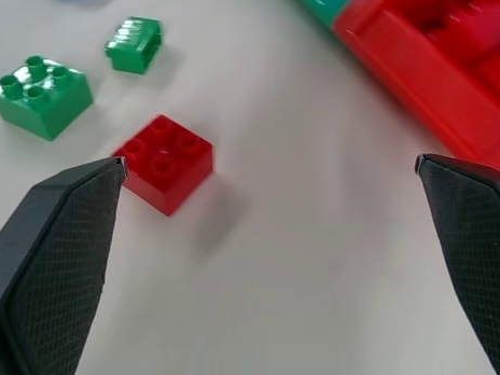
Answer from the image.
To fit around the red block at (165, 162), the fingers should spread 3 cm.
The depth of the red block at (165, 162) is 17 cm.
